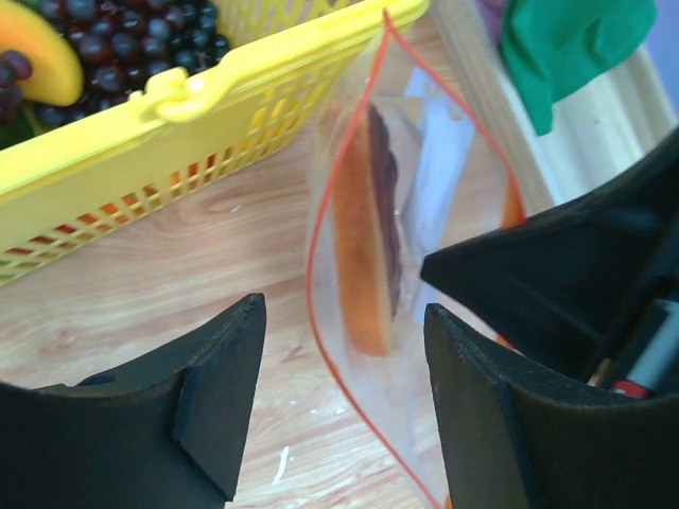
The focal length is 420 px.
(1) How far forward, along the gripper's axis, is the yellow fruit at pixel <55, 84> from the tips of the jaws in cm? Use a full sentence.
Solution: Depth-wise, along the approach, the yellow fruit at pixel <55, 84> lies in front of the fingers by 20.0 centimeters.
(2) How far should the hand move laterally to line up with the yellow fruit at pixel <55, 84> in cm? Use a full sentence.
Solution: The lateral offset of the yellow fruit at pixel <55, 84> from the gripper fingertips is 21.4 centimeters left.
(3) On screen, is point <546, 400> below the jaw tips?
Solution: Yes.
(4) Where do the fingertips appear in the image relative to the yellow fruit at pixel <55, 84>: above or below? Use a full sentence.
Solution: The fingertips appear below the yellow fruit at pixel <55, 84> in the image.
